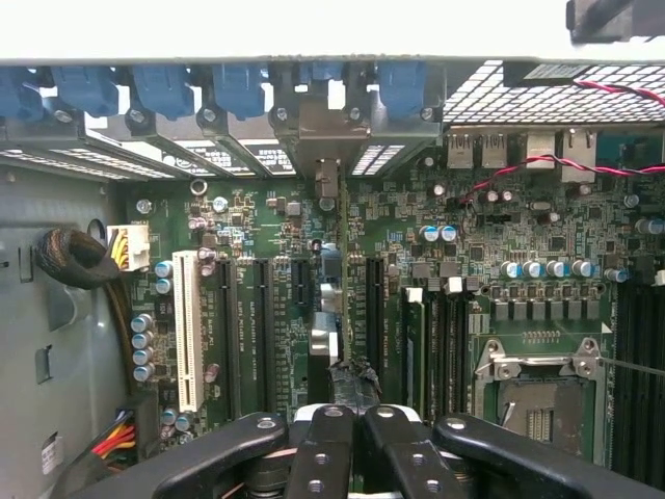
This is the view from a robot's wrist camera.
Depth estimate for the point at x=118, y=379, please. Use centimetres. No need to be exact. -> Roughly 22 centimetres.
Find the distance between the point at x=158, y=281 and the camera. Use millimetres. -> About 220 millimetres from the camera.
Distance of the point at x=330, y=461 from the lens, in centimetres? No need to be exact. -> Somewhere near 8 centimetres.
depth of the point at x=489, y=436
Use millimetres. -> Looks like 92 millimetres.
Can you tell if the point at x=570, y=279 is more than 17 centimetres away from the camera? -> Yes
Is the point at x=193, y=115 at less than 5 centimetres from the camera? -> No
